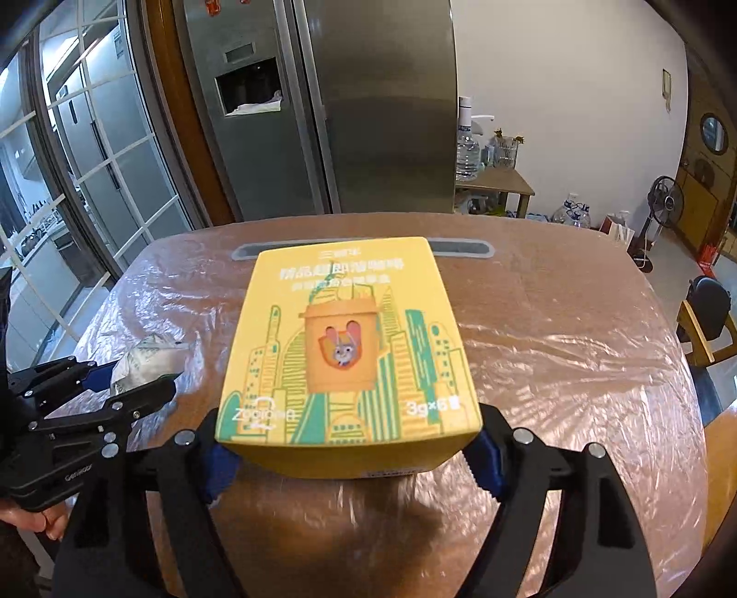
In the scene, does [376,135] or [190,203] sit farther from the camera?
[190,203]

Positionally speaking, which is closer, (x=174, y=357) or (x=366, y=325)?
(x=366, y=325)

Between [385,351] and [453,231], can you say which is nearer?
[385,351]

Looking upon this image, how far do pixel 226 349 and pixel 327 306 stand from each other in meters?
0.146

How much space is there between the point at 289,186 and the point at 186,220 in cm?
52.4

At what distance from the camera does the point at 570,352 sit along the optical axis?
0.165 metres

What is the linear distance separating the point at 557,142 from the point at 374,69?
1.281m

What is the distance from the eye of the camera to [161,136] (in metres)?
0.760

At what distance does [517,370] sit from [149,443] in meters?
0.269

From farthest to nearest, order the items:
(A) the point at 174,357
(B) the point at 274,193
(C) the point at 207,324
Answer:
(B) the point at 274,193
(C) the point at 207,324
(A) the point at 174,357

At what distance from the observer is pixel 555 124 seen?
1.052 metres

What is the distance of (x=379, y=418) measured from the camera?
0.070 m

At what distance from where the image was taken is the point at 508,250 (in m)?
0.246

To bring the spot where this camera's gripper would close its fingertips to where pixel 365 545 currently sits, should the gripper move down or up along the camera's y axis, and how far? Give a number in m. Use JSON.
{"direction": "down", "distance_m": 0.085}

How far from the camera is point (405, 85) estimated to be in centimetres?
64.4

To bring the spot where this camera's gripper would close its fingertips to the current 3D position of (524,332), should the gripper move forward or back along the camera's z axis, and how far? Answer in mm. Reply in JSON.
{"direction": "forward", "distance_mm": 54}

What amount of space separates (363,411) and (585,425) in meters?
0.166

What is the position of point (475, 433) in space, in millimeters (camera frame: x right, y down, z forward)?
(33, 34, 67)

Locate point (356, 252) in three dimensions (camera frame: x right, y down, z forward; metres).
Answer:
(0.000, -0.023, 0.112)

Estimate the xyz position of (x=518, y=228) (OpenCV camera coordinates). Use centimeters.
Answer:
(18.1, -9.1, 26.9)

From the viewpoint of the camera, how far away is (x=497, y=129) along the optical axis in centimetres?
118.9

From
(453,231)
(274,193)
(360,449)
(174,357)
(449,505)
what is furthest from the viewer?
(274,193)

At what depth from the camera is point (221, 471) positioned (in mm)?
70

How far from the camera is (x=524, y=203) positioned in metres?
1.196

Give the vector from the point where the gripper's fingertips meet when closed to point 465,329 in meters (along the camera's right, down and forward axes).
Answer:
(0.078, -0.023, 0.063)

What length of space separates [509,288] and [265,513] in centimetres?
24.1

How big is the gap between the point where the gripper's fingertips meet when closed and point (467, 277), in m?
0.149
